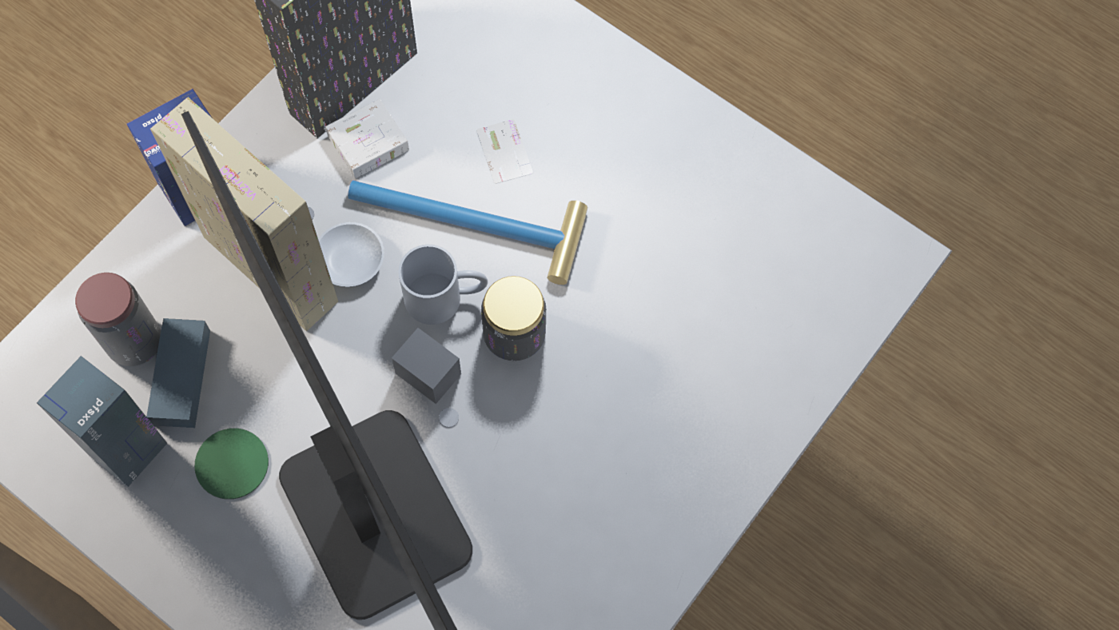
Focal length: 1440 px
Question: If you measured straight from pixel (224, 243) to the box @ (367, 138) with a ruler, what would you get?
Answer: I get 0.24 m.

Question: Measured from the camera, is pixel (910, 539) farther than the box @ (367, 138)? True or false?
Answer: true

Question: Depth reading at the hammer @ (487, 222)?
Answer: Maybe 1.85 m.

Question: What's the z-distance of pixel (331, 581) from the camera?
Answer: Roughly 1.69 m.

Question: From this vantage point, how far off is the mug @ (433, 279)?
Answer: Roughly 1.84 m.

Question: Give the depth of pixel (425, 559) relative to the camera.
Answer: I'd estimate 1.70 m.

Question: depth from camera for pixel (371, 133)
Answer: I'd say 1.90 m.

